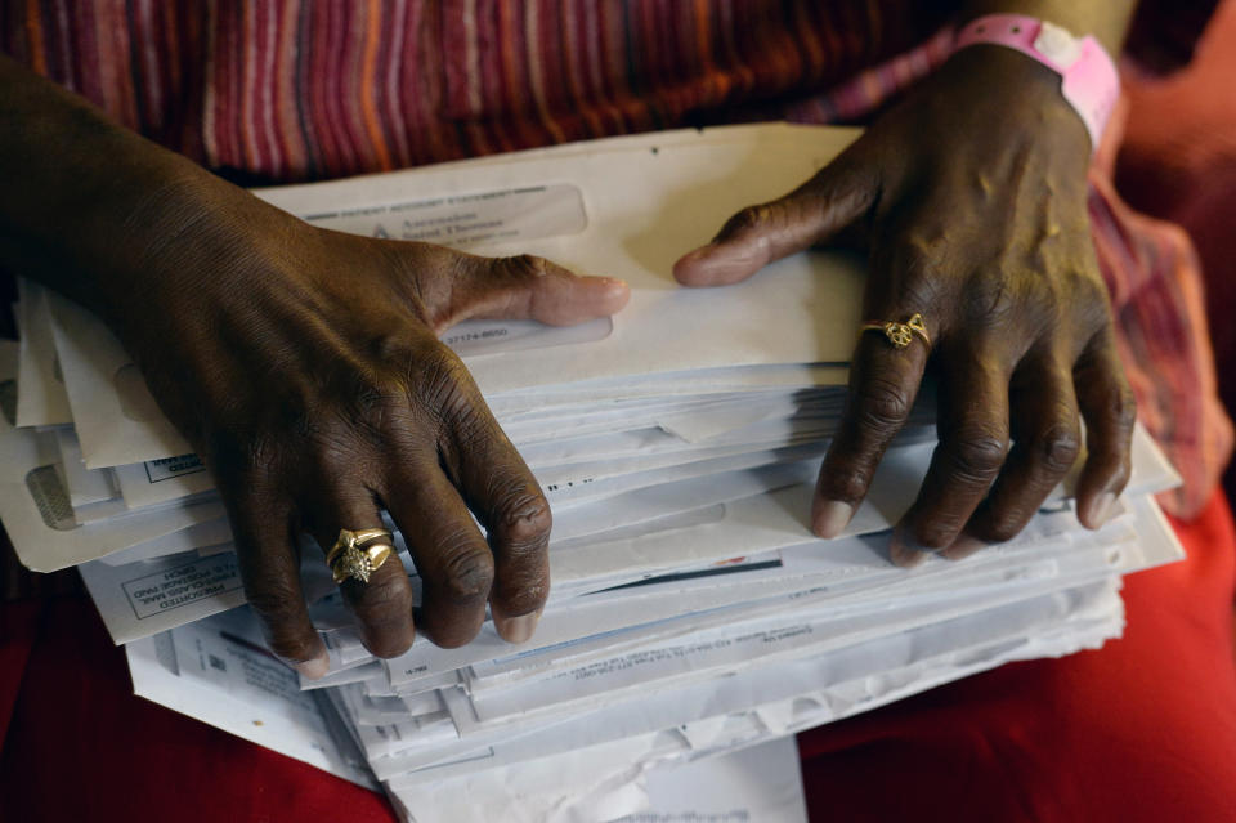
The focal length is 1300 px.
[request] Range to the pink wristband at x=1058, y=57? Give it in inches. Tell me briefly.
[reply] Close to 19.2 inches.
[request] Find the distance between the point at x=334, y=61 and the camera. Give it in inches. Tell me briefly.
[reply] 19.3 inches or so.
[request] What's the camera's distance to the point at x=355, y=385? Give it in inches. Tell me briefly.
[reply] It's about 14.6 inches away.
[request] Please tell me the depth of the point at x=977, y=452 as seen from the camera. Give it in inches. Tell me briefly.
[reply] Around 15.9 inches.
